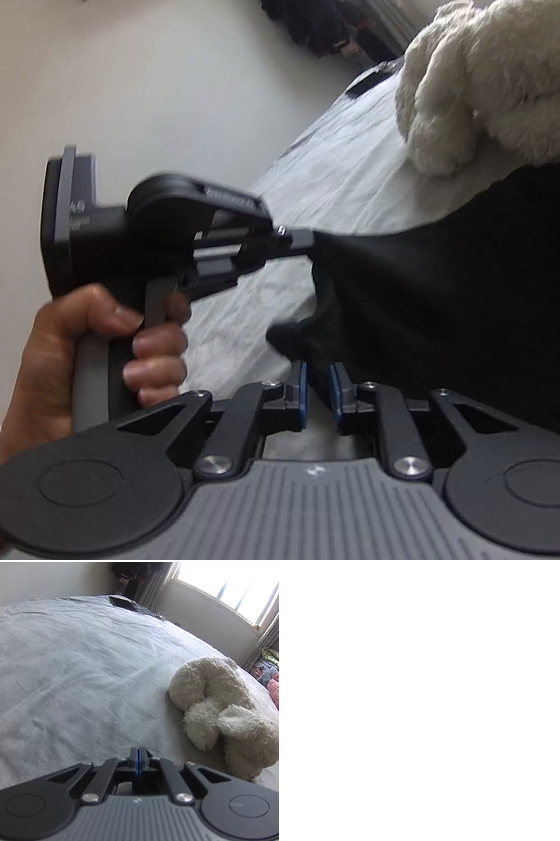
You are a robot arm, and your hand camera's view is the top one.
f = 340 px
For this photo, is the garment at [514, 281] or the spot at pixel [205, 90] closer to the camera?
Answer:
the garment at [514, 281]
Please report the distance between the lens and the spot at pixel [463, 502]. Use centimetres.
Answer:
around 4.1 cm
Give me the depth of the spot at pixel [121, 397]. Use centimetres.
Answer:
around 14.7 cm
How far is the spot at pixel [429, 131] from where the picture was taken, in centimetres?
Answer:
around 22.2 cm
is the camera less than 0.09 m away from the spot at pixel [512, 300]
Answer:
nope
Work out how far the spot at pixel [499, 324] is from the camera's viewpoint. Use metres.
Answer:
around 0.115 m
